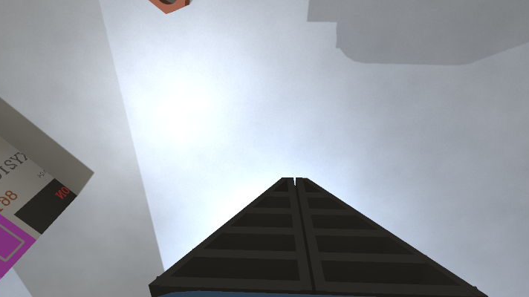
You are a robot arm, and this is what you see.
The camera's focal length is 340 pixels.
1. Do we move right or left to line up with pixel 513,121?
right
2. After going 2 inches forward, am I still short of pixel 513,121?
yes
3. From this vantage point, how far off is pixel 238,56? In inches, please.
~7.6 inches
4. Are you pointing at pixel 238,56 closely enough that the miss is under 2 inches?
yes
